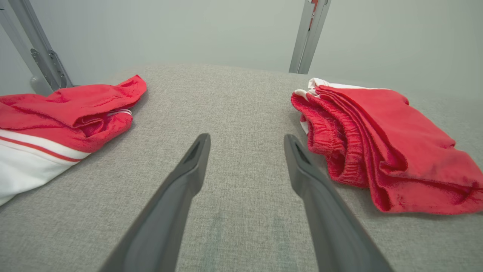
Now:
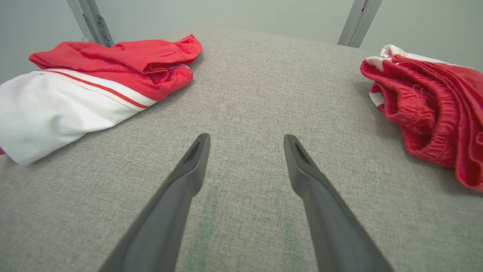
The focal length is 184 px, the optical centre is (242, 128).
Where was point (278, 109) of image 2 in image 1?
[215, 147]
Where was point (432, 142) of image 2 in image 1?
[345, 171]
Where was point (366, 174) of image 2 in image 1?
[292, 205]
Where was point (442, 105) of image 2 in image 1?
[348, 137]
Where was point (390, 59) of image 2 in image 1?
[314, 90]
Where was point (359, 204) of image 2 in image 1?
[284, 237]
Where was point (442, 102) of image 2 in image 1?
[348, 134]
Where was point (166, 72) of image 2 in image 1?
[100, 122]
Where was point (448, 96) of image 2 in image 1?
[354, 127]
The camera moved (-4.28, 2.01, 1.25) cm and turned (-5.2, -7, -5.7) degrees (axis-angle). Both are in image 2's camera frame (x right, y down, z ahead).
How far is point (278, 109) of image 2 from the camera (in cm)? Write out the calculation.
Same point in image 1: (215, 147)
Lens distortion: small
Corrected for the turn = (215, 147) rotated by (5.2, 7, 5.7) degrees = (237, 129)
Disparity in x = 237 - 278 = -41 px
Pixels from centre = 237 - 242 = -5 px
Depth = (focal length * move right - pixels from centre * move ahead) / disparity = (184 * (-4.28) - (-5) * 1.25) / (-41) = (-787.52 - (-6.25)) / (-41) = -781.27 / (-41) = 19.1 cm
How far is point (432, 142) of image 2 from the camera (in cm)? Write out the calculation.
Same point in image 1: (345, 171)
Lens distortion: too large to triangulate
Estimated depth: about 13.9 cm
